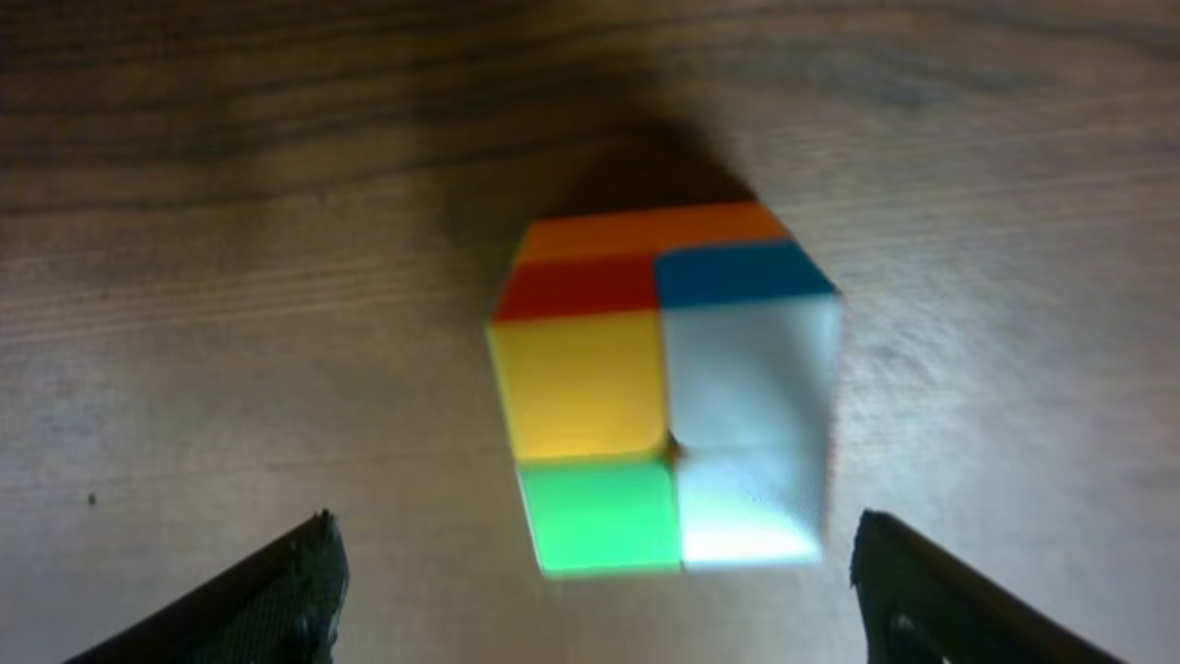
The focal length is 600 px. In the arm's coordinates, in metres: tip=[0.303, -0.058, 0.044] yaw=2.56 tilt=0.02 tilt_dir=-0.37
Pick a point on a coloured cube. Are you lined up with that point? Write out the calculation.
Coloured cube: at (666, 329)
Spot straight below the gripper: (584, 529)
Gap right in the image ≈ 0.012 m
Gap up in the image ≈ 0.037 m
Image right, in the arm's axes = (cos(yaw), sin(yaw)) = (cos(2.56), sin(2.56)) = (-0.836, 0.549)
Image up, in the arm's axes = (-sin(yaw), cos(yaw)) = (-0.549, -0.836)
Move = gap right × image right + gap up × image up = 0.012 × (-0.836, 0.549) + 0.037 × (-0.549, -0.836) = (-0.030, -0.024) m
New position = tip + move = (0.303, -0.058) + (-0.030, -0.024) = (0.273, -0.082) m
Distance to move = √((-0.030)² + (-0.024)²) = 0.038 m
Lined up (within 0.02 m)? 0.038 ≥ 0.02, so no
